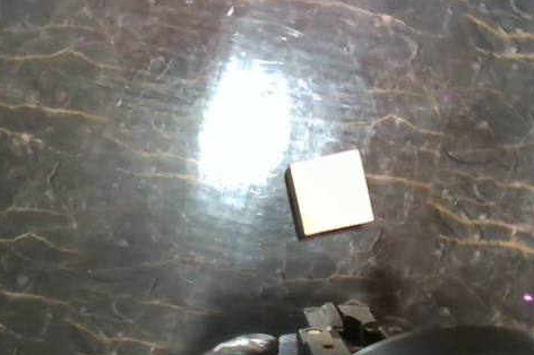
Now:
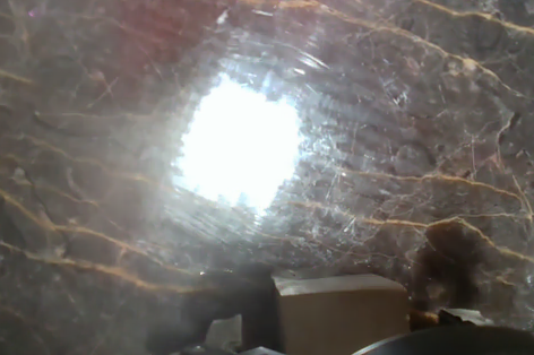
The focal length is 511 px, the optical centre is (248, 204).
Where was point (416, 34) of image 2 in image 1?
[351, 4]
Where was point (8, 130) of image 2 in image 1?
[111, 100]
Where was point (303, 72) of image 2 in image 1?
[286, 39]
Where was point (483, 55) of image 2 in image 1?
[394, 14]
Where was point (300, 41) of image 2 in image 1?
[280, 19]
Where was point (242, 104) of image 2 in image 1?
[250, 63]
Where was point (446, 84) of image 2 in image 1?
[373, 32]
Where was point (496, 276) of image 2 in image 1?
[419, 146]
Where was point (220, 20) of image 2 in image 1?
[229, 14]
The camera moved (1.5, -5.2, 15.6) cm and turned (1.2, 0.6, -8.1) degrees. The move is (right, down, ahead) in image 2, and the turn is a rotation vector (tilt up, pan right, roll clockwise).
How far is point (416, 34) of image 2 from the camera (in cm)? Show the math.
Match in image 1: (351, 4)
Lens distortion: small
Without the rotation = (351, 4) rotated by (-1.2, -0.6, 8.1) degrees = (371, 33)
Shift in x = 371 - 416 = -45 px
Pixels from centre = 371 - 248 = 123 px
Depth = (focal length * move right - pixels from centre * move ahead) / shift = (511 * 1.5 - 123 * 15.6) / (-45) = (766.5 - 1918.8) / (-45) = -1152.3 / (-45) = 25.6 cm
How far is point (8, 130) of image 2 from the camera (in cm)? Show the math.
Match in image 1: (111, 100)
Lens distortion: small
Without the rotation = (111, 100) rotated by (-1.2, -0.6, 8.1) degrees = (121, 92)
Shift in x = 121 - 8 = 113 px
Pixels from centre = 121 - 248 = -127 px
Depth = (focal length * move right - pixels from centre * move ahead) / shift = (511 * 1.5 - (-127) * 15.6) / 113 = (766.5 - (-1981.2)) / 113 = 2747.7 / 113 = 24.3 cm
